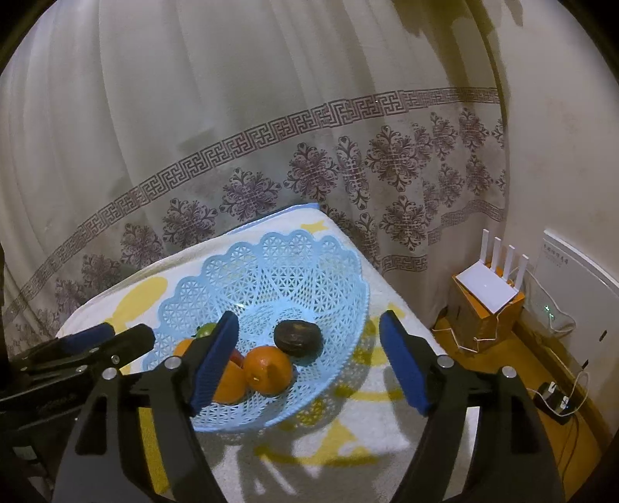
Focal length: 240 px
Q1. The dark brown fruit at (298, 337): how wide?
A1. 3.8 centimetres

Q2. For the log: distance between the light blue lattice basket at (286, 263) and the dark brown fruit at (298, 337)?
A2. 10.7 centimetres

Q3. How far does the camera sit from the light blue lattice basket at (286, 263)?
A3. 26.7 centimetres

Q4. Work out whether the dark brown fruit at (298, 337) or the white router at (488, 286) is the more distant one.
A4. the white router

